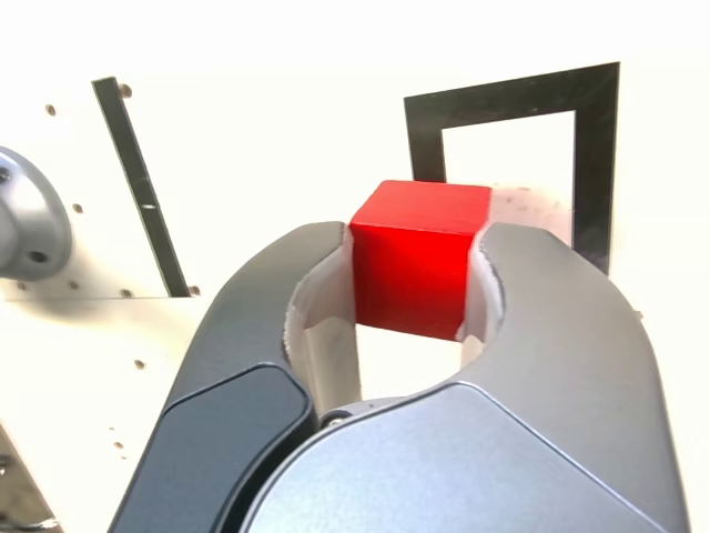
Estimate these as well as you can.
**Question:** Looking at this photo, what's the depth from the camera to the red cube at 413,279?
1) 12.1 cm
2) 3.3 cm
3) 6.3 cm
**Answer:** 1

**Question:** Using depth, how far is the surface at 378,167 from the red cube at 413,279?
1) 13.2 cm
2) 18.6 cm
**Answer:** 1

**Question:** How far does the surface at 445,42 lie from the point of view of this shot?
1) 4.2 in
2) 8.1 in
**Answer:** 2

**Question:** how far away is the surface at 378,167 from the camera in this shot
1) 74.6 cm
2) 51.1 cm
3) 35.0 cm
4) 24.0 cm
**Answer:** 4

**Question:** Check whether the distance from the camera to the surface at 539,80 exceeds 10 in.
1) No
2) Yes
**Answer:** 1

